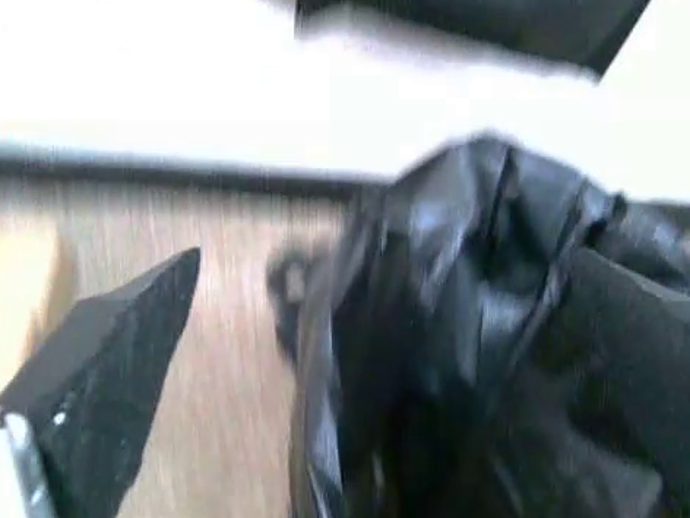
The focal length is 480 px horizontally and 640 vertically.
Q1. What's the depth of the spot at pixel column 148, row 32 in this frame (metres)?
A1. About 0.430 m.

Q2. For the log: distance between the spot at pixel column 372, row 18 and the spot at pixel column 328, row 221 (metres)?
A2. About 0.193 m.

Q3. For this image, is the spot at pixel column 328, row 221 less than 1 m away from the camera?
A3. Yes.

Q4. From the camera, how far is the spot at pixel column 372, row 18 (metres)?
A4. About 0.418 m.

